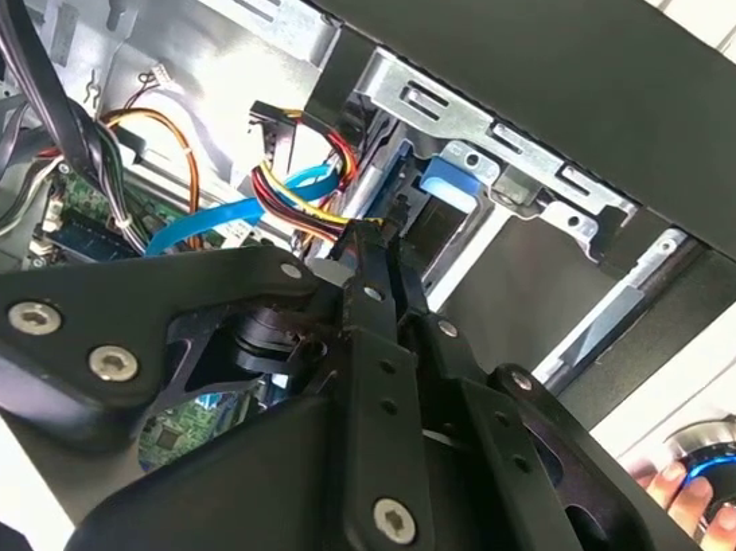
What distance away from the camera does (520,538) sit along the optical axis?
0.227 ft

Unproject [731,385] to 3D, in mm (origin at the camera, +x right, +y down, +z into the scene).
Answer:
(255, 77, 383)

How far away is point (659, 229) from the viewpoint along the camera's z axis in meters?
0.15

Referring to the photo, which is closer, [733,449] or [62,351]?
[62,351]

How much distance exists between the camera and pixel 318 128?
0.14 meters

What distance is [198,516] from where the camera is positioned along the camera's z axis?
5.8 centimetres

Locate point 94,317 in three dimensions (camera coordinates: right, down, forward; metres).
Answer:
(-0.038, 0.006, 0.073)

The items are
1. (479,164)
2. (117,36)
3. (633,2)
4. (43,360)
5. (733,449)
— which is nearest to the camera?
(43,360)

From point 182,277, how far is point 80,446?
0.03 m

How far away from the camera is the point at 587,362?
166mm

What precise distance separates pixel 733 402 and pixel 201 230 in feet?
1.29

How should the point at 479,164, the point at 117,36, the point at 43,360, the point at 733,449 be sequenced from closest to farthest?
1. the point at 43,360
2. the point at 479,164
3. the point at 117,36
4. the point at 733,449

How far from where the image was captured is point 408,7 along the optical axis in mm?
122

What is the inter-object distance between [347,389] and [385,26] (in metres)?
0.09

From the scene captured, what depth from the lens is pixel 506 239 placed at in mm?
304

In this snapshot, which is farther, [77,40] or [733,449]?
[733,449]

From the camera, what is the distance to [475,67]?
0.416ft

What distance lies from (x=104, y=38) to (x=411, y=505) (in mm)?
246

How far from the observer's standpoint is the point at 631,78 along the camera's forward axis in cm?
12.7

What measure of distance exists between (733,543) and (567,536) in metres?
0.38

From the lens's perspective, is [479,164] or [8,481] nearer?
[8,481]

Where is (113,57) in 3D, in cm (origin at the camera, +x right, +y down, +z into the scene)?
(-11.4, -9.8, 23.5)

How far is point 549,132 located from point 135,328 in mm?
106
